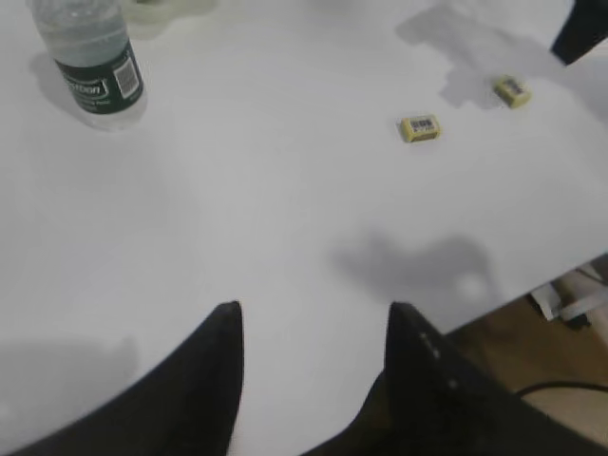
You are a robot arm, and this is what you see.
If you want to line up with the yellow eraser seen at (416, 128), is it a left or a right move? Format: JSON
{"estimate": "right"}
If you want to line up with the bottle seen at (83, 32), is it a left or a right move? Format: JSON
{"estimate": "left"}
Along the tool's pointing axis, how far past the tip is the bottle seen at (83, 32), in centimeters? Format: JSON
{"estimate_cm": 25.3}
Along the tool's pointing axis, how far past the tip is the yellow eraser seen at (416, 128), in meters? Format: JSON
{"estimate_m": 0.326}
